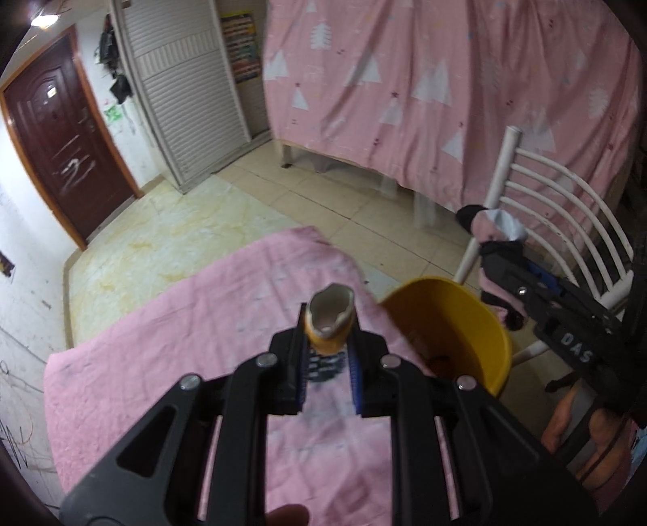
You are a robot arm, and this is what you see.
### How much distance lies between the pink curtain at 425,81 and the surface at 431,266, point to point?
0.876 metres

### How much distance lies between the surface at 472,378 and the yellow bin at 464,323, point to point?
0.384 metres

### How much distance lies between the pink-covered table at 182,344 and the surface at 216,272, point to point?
0.096 metres

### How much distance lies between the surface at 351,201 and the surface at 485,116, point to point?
0.917 metres

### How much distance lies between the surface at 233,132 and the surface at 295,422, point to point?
2.222 metres

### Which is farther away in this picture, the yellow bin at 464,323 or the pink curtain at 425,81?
the pink curtain

